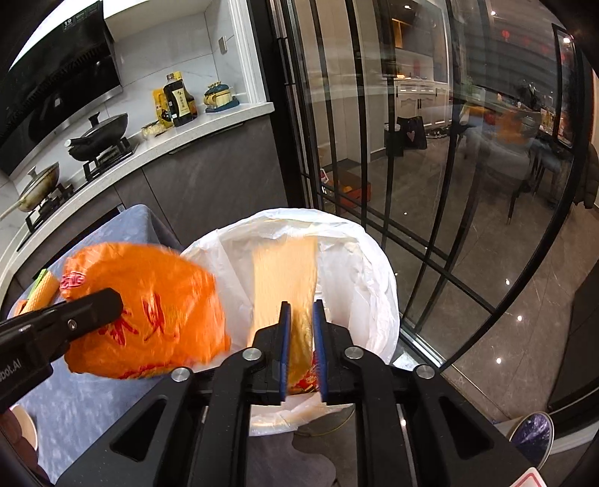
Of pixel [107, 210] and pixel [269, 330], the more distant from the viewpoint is pixel [107, 210].
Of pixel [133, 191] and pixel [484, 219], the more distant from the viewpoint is pixel [133, 191].
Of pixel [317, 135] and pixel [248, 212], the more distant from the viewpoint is pixel [248, 212].
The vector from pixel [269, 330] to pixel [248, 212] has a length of 92.1 cm.
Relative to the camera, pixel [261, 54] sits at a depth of 62.8 cm.
